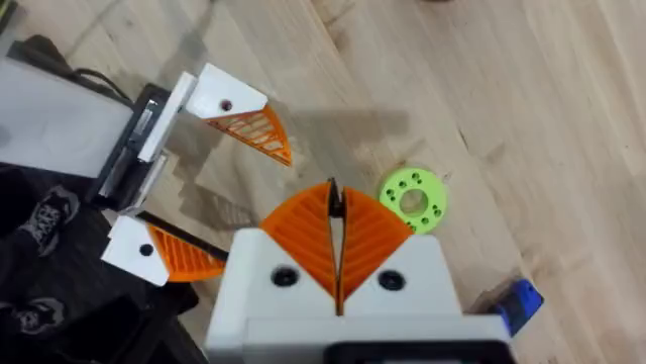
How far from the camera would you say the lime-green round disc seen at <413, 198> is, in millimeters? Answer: 487 millimeters
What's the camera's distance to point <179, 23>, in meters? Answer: 0.439 meters
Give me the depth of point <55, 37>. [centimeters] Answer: 43.2 centimeters
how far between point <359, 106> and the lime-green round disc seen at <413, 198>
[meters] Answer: 0.139 meters
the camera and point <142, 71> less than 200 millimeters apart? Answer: no
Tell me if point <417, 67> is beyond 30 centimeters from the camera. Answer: yes
